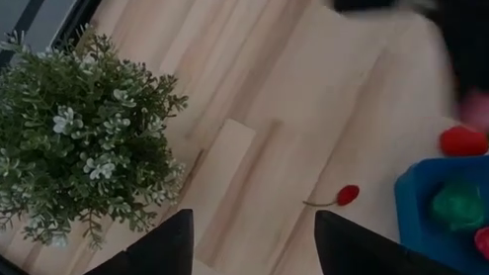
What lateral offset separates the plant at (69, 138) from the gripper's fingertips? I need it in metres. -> 0.12 to the left
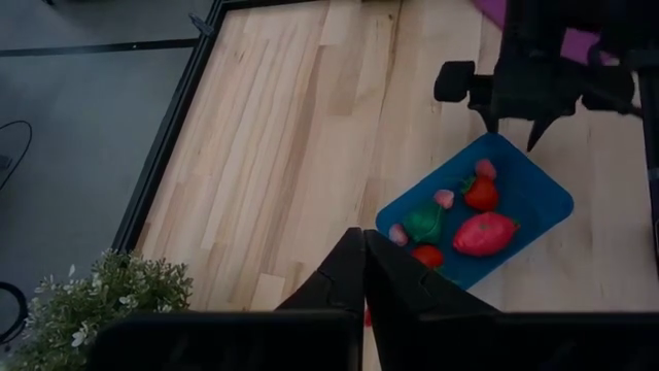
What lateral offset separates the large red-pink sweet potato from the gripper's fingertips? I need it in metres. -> 0.16 to the right
